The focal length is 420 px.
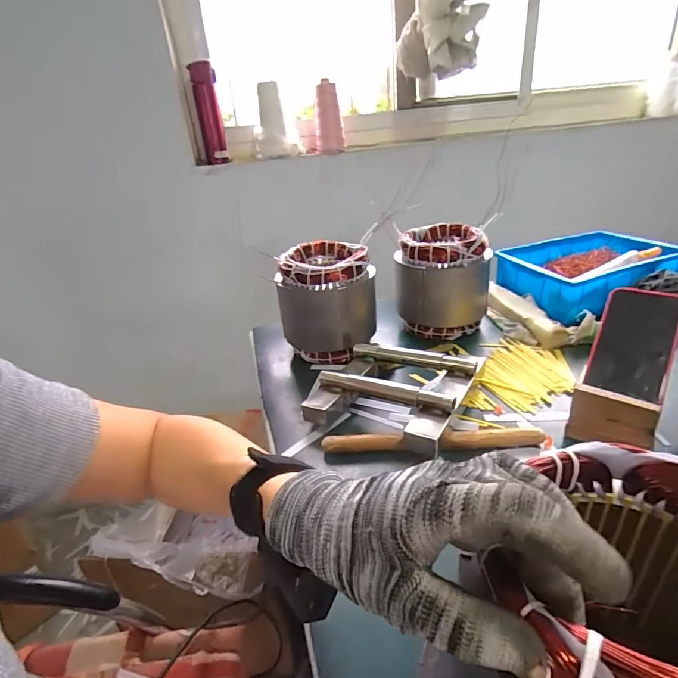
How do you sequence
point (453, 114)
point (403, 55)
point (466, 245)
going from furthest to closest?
point (453, 114) → point (403, 55) → point (466, 245)

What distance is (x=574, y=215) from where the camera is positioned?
62.51 inches

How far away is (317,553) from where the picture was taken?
0.204 m

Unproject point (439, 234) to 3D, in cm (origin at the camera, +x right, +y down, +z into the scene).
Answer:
(17.9, -18.6, 74.5)

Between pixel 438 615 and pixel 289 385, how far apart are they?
18.67 inches

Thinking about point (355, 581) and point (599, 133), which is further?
point (599, 133)

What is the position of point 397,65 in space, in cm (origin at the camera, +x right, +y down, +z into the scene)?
(14.6, -68.0, 103.7)

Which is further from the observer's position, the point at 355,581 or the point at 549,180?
the point at 549,180

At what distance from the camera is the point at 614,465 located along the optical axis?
23.5cm

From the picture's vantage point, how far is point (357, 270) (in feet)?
2.024

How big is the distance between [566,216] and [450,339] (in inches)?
47.87

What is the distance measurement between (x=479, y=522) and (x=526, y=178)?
5.209 feet

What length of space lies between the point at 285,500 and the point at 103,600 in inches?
17.60

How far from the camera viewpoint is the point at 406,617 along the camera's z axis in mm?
173

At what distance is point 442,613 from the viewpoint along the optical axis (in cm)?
17.0

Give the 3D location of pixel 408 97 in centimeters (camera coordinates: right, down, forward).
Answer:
(19.1, -66.6, 115.2)

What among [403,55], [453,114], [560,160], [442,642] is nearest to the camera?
[442,642]

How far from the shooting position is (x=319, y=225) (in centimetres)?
115.9

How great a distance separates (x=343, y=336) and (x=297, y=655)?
691 mm

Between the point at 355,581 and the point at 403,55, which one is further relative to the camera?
the point at 403,55

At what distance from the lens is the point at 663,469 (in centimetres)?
22.4

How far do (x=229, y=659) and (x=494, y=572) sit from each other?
19.52 inches

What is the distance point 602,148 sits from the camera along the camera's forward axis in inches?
53.03
